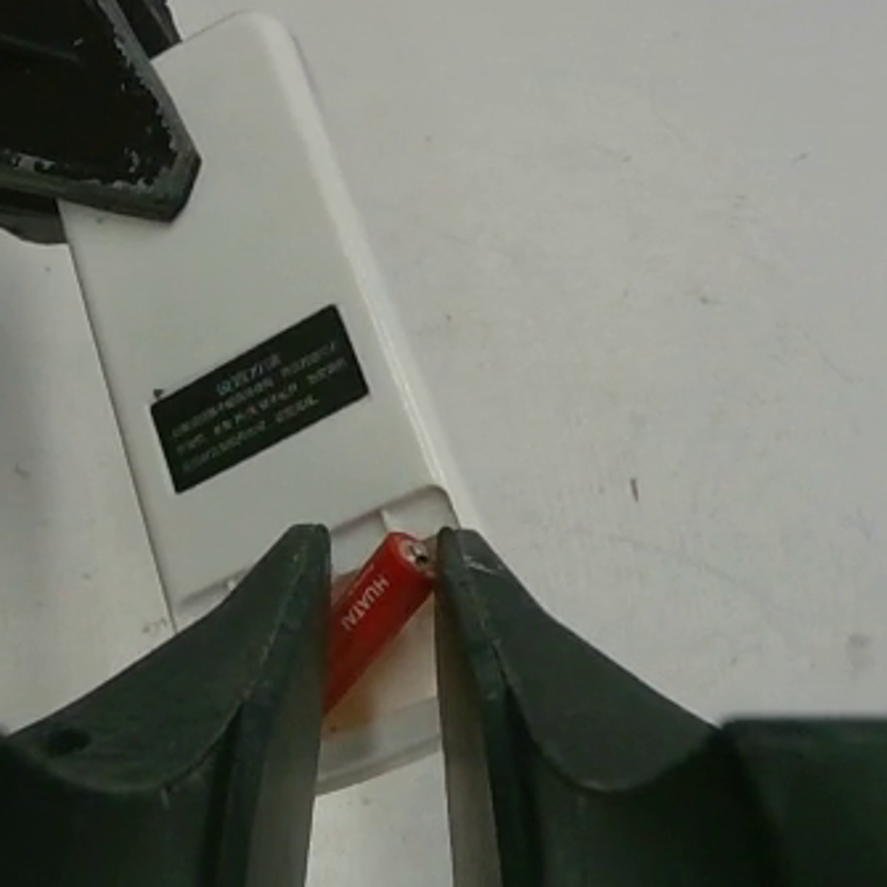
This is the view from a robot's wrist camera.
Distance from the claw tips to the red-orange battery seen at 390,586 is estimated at 0.008 meters.
